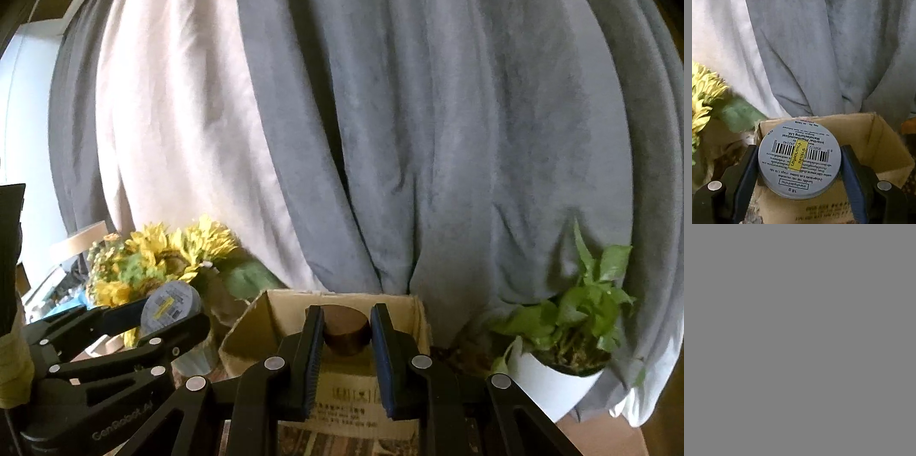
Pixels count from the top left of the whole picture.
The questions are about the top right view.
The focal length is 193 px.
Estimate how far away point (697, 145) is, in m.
0.192
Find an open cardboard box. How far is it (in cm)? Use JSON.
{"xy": [889, 148], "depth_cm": 30.4}
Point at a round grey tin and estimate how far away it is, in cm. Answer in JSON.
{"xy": [799, 158], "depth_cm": 9.6}
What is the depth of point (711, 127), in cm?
37.5
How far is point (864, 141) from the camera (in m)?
0.380
